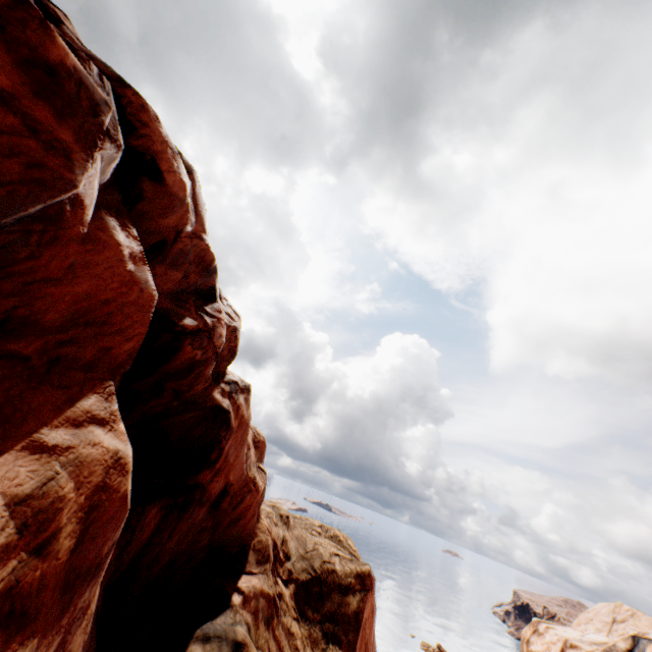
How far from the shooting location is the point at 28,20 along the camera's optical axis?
7.23 feet

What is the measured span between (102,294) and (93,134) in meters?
2.50

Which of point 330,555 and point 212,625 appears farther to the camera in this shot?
point 330,555

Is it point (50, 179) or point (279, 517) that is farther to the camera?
point (279, 517)

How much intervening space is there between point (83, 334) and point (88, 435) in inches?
57.8

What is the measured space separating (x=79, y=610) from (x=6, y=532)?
84.7 inches

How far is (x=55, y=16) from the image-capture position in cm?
504

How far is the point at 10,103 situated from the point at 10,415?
328 cm

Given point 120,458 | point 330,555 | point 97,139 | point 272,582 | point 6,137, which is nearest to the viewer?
point 6,137

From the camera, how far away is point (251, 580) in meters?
11.0

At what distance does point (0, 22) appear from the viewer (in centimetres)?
210

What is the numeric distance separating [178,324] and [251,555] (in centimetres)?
974

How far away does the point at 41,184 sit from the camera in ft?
9.16

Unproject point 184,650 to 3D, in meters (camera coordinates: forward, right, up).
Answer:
(7.56, -3.27, -7.52)

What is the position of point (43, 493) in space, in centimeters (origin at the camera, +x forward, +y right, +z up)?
(354, -307, -182)

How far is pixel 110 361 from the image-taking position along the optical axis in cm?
554

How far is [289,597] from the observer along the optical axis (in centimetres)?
1349

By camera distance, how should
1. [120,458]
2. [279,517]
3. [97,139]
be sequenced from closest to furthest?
[97,139], [120,458], [279,517]

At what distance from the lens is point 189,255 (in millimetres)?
8578

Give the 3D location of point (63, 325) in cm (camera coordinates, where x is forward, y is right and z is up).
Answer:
(448, -361, 1)

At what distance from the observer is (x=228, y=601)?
970 centimetres

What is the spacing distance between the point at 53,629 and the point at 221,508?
8319mm

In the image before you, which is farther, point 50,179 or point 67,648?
point 67,648
